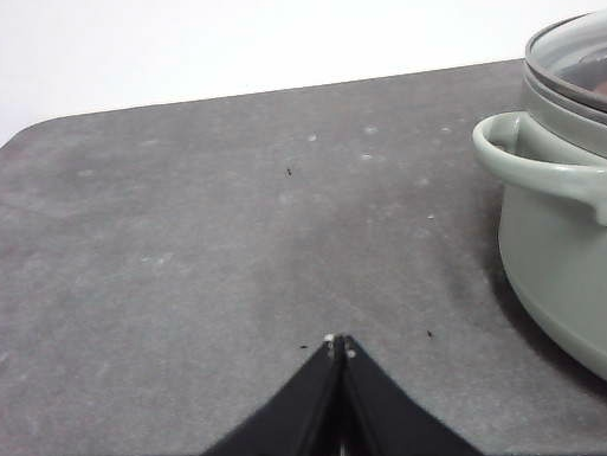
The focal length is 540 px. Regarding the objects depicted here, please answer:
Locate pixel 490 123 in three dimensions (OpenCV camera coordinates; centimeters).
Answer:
(8.5, -4.8, 24.2)

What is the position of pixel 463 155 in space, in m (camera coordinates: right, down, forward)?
(0.153, -0.069, 0.508)

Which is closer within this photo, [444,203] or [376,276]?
[376,276]

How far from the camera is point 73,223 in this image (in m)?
0.479

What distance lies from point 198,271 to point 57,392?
120 mm

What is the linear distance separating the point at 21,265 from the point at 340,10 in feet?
1.695

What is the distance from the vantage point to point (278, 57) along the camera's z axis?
75.5 centimetres

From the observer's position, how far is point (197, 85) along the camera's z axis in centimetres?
76.2

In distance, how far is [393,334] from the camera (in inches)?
12.03

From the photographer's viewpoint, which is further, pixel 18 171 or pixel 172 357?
pixel 18 171

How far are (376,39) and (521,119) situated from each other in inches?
21.69

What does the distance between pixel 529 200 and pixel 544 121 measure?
3.9 cm

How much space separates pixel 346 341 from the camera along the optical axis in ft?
0.430

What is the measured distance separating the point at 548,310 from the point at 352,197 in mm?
232

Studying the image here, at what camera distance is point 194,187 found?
515 mm

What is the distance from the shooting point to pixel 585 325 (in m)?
0.231

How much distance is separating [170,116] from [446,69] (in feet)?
1.270

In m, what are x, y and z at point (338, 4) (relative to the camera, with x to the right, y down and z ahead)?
(0.048, -0.299, 0.729)

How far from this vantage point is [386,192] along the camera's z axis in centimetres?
46.0

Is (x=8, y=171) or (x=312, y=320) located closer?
(x=312, y=320)

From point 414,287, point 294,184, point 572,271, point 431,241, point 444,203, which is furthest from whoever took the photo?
point 294,184

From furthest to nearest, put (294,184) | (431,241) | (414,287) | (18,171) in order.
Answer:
(18,171) > (294,184) > (431,241) > (414,287)

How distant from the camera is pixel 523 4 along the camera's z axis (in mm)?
749
